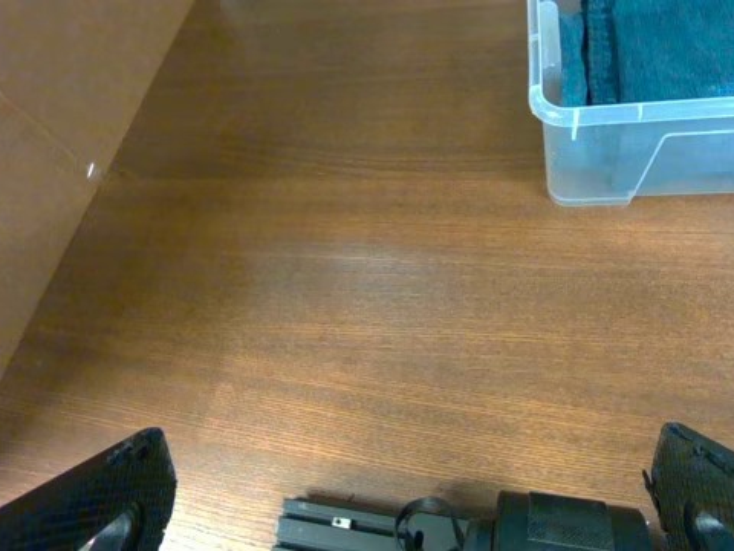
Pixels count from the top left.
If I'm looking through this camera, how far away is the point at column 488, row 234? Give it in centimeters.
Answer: Somewhere near 46.3 centimeters.
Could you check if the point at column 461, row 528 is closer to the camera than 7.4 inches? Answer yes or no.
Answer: no
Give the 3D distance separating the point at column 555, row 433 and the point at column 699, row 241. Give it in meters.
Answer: I get 0.210 meters.
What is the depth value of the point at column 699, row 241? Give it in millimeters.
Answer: Estimated at 400 millimeters.
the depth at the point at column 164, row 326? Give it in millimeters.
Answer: Roughly 524 millimeters from the viewpoint.
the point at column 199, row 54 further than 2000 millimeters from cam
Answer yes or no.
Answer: no
